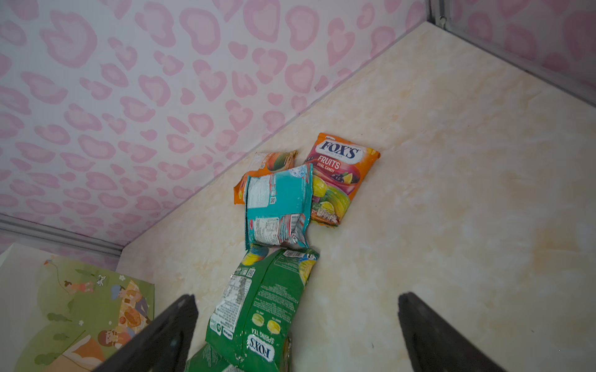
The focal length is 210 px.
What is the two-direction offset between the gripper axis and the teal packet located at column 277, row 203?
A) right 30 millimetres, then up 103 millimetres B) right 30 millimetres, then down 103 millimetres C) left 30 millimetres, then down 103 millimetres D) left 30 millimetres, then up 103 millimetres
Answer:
C
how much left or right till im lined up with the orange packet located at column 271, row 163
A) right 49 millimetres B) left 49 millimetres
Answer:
B
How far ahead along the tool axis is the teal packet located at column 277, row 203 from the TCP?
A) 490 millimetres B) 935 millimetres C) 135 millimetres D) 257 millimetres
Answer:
D
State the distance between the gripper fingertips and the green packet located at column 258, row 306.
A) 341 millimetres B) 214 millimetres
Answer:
B
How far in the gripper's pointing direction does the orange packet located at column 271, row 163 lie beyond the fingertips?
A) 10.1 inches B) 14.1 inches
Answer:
B
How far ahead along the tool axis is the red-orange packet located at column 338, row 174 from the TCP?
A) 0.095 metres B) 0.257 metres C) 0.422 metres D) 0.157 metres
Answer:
B
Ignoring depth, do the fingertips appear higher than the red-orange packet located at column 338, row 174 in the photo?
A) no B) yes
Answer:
A
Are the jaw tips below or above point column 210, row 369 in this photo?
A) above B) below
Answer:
A
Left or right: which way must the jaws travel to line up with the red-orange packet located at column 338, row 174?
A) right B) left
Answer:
A
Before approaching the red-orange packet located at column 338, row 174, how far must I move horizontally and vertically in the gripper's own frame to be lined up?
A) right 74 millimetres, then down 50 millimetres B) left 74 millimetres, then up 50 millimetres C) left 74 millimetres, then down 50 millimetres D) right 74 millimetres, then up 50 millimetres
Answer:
A
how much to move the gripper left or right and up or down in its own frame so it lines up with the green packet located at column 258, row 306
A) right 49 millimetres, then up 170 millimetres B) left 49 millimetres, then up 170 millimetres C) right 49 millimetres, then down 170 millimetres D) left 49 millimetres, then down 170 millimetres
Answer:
D
